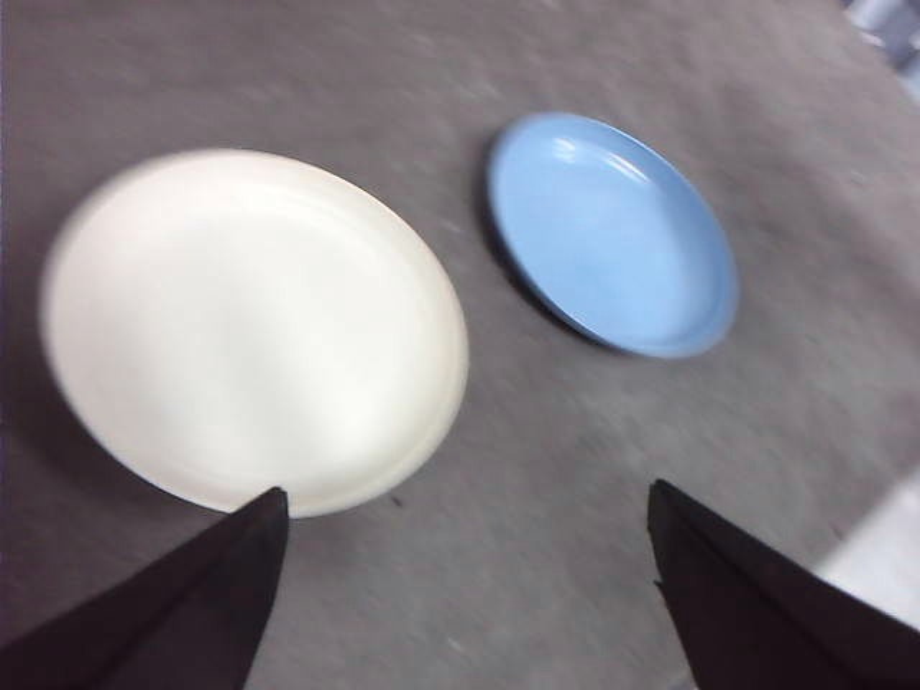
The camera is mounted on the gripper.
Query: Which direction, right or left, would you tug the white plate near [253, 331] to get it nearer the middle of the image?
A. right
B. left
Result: A
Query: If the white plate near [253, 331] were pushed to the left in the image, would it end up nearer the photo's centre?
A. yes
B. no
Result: B
